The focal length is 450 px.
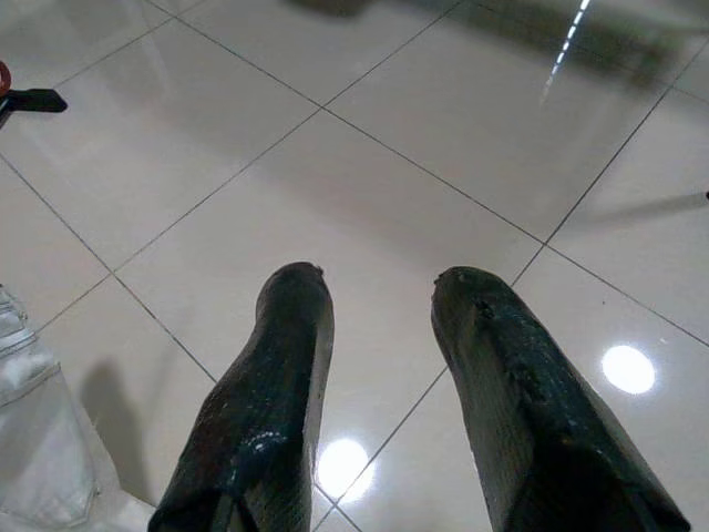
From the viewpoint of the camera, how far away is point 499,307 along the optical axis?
7.6cm

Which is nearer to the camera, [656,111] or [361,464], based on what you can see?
[361,464]

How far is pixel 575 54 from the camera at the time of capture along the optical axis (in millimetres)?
1002

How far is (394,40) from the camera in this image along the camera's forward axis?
1068mm

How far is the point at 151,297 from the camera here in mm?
821

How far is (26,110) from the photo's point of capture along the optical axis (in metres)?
1.057

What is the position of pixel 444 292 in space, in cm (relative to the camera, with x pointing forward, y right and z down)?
(9.2, 1.9, 0.7)

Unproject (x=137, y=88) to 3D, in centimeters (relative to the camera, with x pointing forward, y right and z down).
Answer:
(106.7, -51.9, -41.2)

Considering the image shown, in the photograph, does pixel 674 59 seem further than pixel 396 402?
Yes

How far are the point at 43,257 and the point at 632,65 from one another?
4.232 ft

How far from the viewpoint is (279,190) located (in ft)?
2.979

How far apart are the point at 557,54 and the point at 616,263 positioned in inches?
20.45

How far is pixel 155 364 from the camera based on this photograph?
0.764 meters

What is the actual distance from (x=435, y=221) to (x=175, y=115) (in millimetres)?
642

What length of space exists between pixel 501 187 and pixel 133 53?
3.136 ft

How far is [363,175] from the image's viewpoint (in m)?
0.909

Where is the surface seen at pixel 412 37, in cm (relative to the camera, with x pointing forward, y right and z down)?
(107.0, 14.0, -53.5)

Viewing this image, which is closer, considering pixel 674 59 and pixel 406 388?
pixel 406 388

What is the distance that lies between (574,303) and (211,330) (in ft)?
2.060

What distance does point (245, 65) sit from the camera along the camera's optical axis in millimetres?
1069

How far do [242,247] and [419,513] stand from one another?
53.9cm
